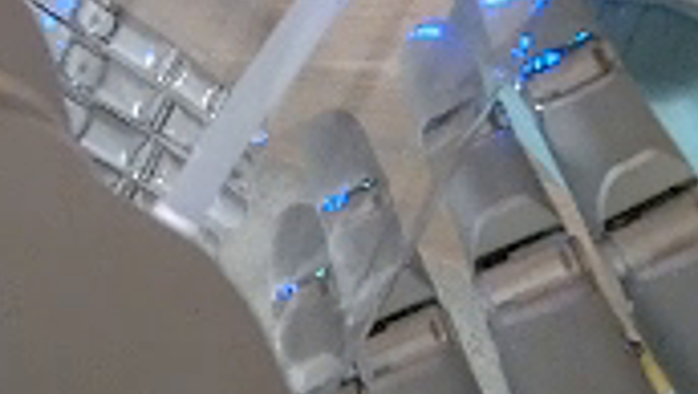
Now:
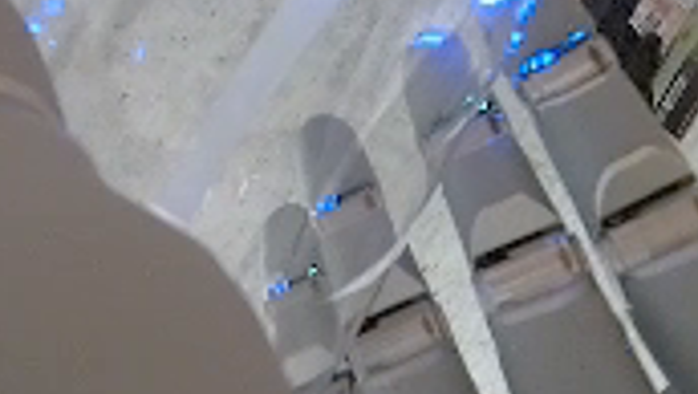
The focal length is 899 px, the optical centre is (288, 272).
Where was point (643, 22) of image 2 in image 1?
out of view
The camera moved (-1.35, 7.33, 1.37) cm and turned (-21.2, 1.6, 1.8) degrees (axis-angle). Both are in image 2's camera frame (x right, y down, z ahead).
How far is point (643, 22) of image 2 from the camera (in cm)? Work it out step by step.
In image 1: out of view, so can't triangulate
Estimated depth ≈ 85.1 cm
